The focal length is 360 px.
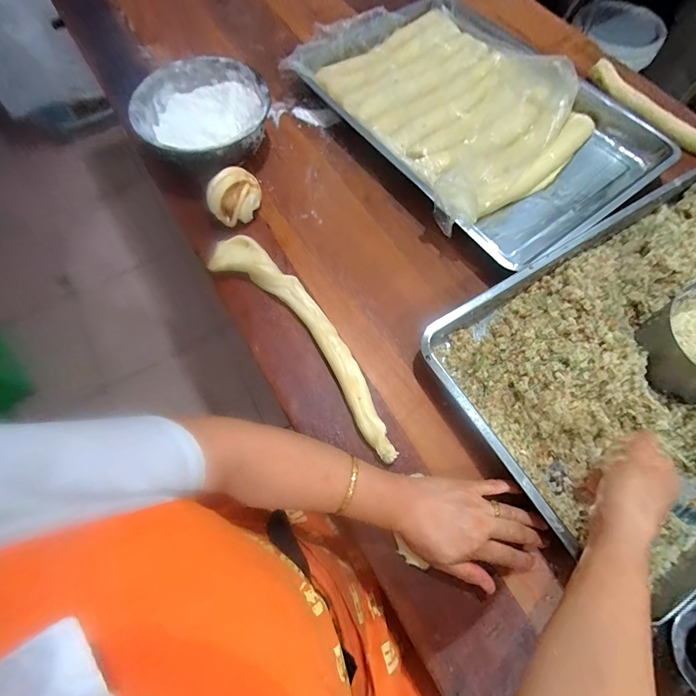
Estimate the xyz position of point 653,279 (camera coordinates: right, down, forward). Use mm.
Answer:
(416, -93, 486)

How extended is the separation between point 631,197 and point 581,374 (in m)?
0.324

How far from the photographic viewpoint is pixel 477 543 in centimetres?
38.3

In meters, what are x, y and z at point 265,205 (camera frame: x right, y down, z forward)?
(-0.144, -0.246, 0.618)

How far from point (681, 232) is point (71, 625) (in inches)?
28.46

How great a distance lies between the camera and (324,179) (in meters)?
0.659

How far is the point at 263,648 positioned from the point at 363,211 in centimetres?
58.8

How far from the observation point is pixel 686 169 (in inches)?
21.97

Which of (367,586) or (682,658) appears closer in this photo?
(682,658)

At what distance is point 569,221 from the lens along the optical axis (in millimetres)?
586

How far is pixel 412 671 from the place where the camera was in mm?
450

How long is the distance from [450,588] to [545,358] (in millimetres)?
297

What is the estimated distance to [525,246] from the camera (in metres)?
0.580

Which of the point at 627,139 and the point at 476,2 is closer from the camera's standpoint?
the point at 627,139

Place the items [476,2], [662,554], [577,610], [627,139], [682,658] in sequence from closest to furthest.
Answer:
[577,610], [682,658], [662,554], [627,139], [476,2]

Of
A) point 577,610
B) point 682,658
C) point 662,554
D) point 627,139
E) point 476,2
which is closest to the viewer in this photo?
point 577,610

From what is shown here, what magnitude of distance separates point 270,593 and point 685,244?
0.652m

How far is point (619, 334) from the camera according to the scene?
0.443m

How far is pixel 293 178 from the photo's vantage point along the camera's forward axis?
0.653m

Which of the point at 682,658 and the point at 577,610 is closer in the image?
the point at 577,610

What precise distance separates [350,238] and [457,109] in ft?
1.062

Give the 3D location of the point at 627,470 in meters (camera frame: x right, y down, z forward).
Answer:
(0.283, 0.124, 0.361)

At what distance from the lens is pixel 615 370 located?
0.418 m
